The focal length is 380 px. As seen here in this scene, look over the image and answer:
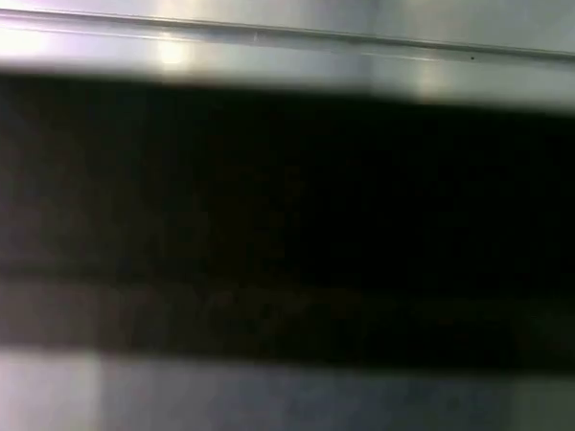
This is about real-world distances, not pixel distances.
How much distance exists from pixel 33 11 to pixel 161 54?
6.5 centimetres

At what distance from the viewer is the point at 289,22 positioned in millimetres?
188

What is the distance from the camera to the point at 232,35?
187 millimetres

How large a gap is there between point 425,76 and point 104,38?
0.16 metres

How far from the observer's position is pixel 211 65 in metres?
0.18

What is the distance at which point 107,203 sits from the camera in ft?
0.57

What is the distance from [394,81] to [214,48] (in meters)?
0.09

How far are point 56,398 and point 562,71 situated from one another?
29.4cm

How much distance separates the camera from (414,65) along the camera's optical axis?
0.19m

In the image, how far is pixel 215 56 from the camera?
0.604ft

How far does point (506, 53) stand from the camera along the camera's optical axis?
195 millimetres

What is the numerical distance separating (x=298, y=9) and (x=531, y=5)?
0.12 meters

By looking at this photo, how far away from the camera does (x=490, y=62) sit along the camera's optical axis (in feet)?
0.64

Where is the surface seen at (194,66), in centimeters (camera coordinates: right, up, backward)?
(-4.5, 7.2, -18.3)

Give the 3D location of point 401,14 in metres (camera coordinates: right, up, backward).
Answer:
(0.058, 0.102, -0.191)

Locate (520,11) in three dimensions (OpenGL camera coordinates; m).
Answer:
(0.119, 0.104, -0.193)

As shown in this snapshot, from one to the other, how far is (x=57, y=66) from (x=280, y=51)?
0.11 meters

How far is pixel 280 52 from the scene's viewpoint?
186mm
